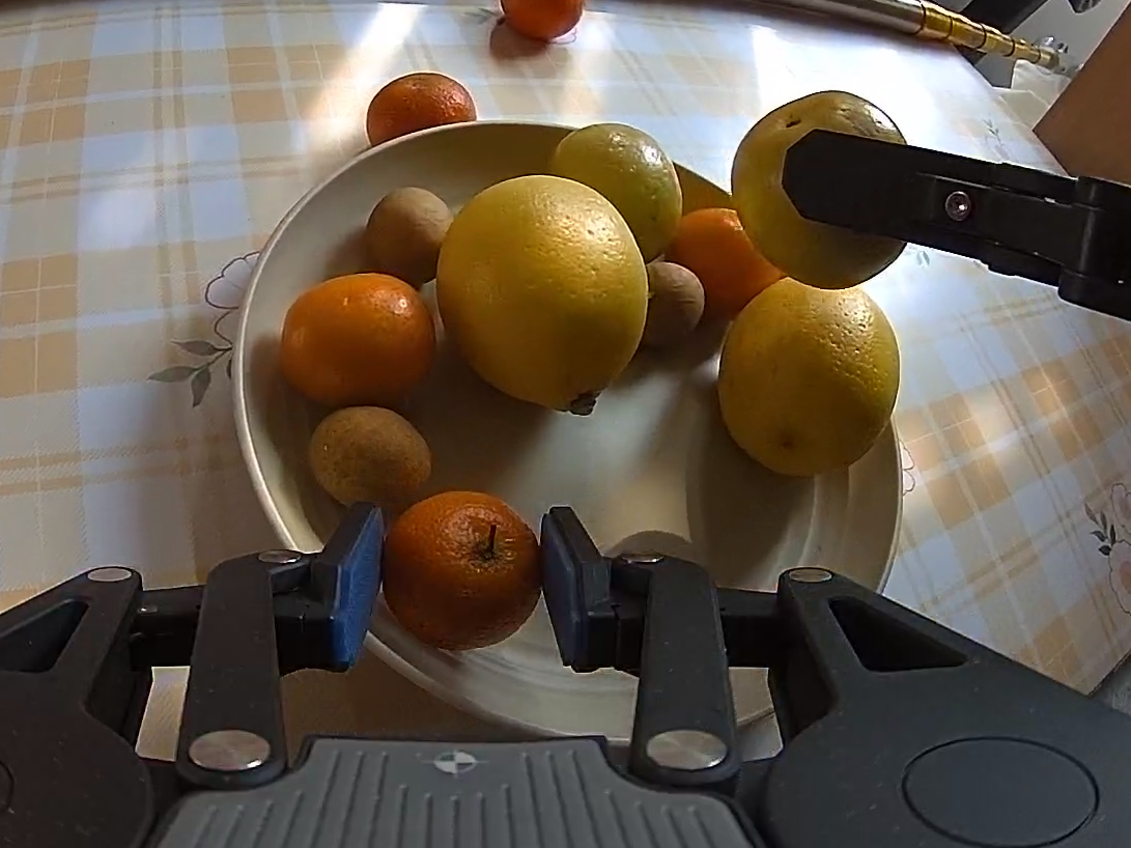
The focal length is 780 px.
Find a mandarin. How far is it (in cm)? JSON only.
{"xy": [462, 571], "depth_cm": 13.1}
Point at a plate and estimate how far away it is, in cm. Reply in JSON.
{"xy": [265, 302], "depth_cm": 19.6}
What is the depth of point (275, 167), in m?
0.26
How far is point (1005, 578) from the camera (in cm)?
22.2
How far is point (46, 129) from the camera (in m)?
0.24
